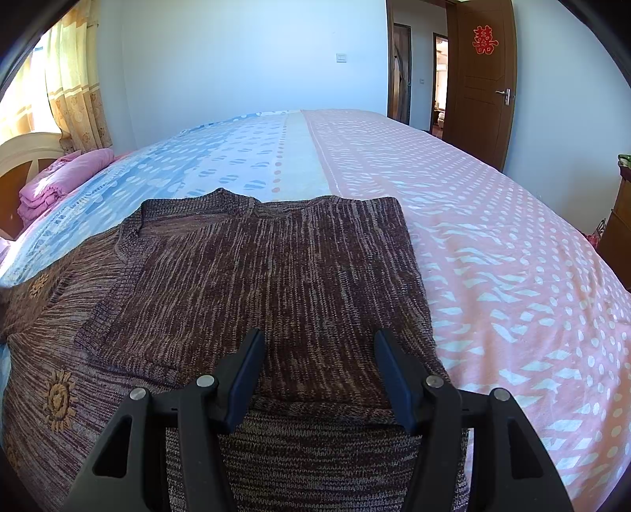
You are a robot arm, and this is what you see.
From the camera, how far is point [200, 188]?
28.9 cm
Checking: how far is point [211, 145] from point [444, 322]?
62.6 cm
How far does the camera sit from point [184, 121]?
162.8 cm
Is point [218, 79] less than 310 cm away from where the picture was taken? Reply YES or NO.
YES
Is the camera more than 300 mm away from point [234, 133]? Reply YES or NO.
YES
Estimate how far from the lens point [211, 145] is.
51.3 cm
